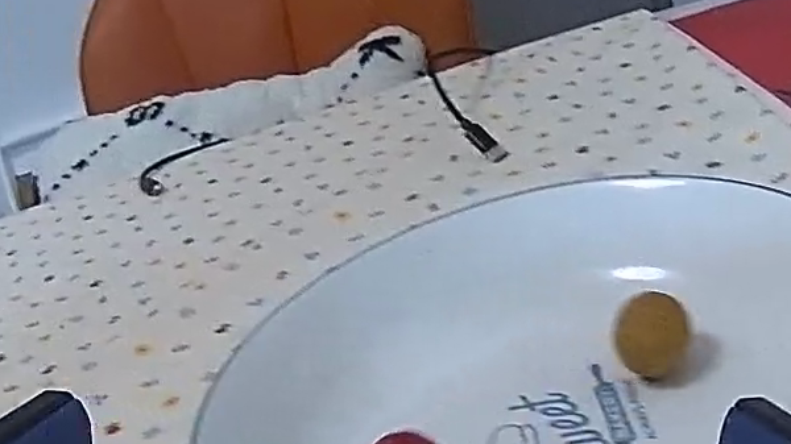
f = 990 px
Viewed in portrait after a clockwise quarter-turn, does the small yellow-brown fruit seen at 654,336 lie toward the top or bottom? bottom
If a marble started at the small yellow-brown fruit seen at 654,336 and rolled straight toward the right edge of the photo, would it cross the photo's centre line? no
